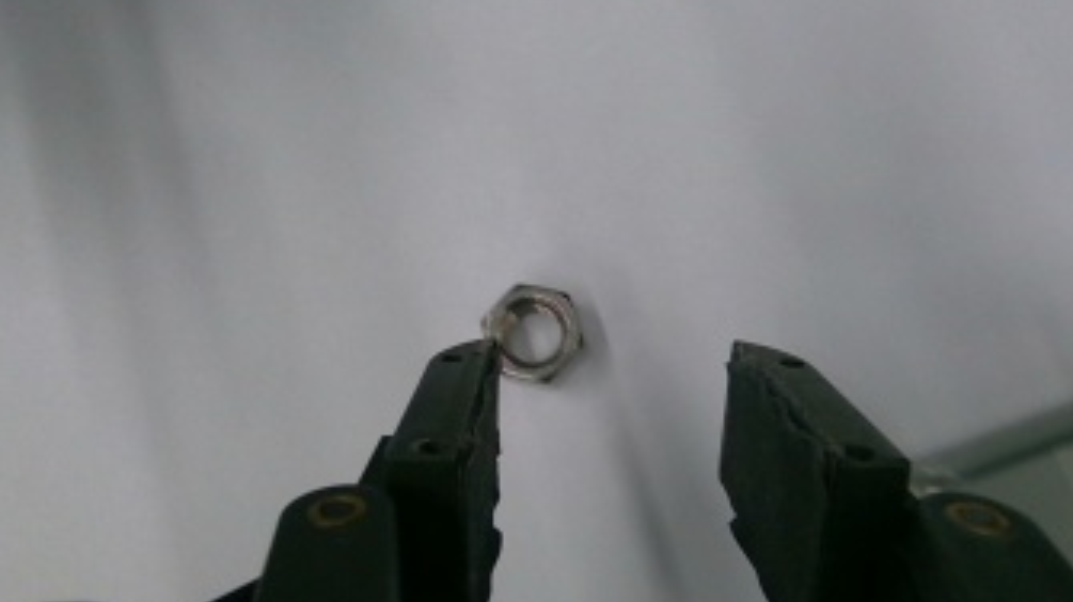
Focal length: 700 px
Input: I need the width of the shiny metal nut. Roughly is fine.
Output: 1 inch
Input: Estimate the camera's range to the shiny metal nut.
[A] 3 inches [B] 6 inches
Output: [B]
